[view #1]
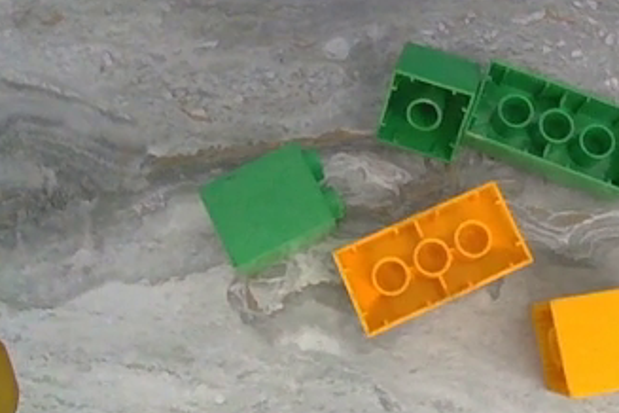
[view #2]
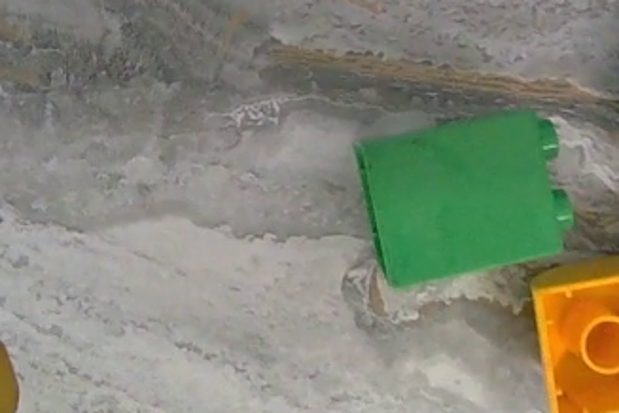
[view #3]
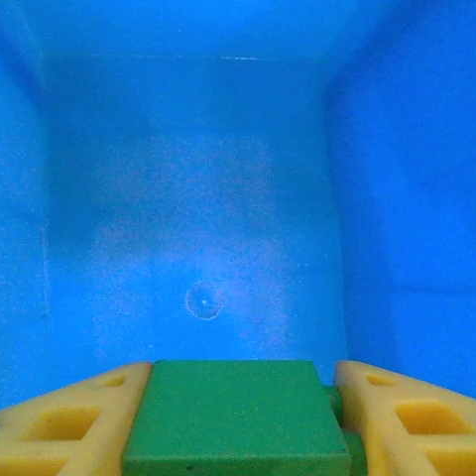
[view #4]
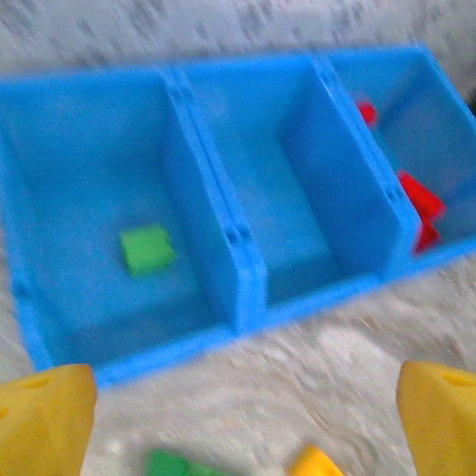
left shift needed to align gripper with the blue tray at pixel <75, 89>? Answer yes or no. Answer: yes
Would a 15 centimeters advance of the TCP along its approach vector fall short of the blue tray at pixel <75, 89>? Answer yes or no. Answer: yes
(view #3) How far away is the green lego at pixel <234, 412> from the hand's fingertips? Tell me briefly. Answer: 2.1 centimeters in a straight line.
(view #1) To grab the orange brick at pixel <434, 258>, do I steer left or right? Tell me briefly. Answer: Right for the orange brick at pixel <434, 258>.
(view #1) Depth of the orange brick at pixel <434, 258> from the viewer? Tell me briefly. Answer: About 26.5 centimeters from the camera.
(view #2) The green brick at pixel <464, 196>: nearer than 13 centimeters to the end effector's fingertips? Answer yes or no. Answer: yes
